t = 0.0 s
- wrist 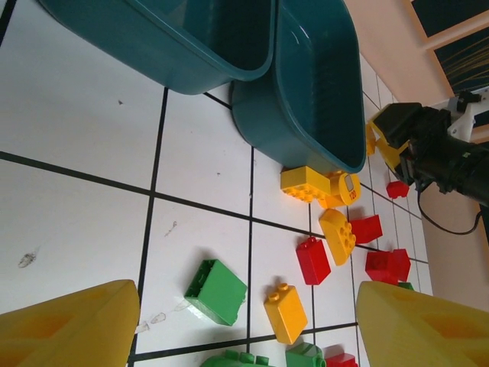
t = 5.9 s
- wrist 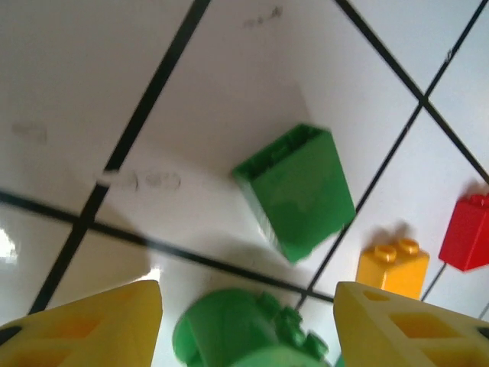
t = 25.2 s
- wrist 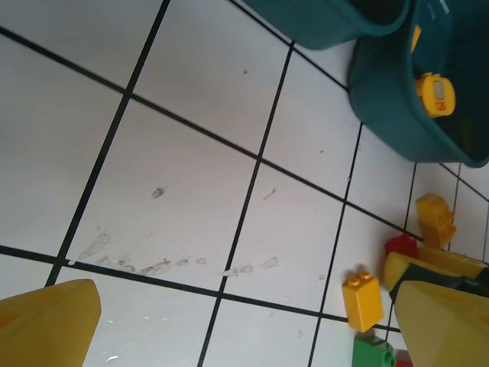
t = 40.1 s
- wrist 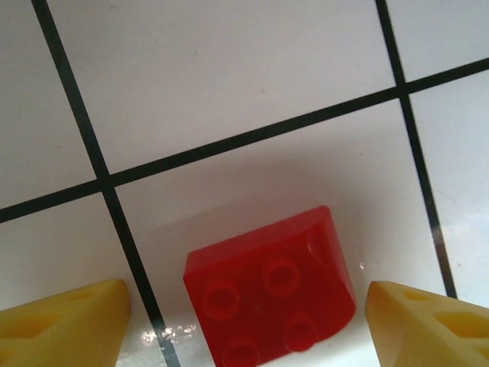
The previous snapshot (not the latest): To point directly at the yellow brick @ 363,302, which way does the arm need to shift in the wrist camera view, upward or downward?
Down, in the camera frame.
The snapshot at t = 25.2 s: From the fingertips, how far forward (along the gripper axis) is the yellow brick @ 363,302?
Estimated 4.7 in.
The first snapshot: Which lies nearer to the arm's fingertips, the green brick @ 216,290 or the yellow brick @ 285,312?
I'd say the green brick.
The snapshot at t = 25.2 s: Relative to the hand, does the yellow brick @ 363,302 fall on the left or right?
Easy: right.
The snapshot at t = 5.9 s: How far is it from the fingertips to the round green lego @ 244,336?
0.6 in, roughly.
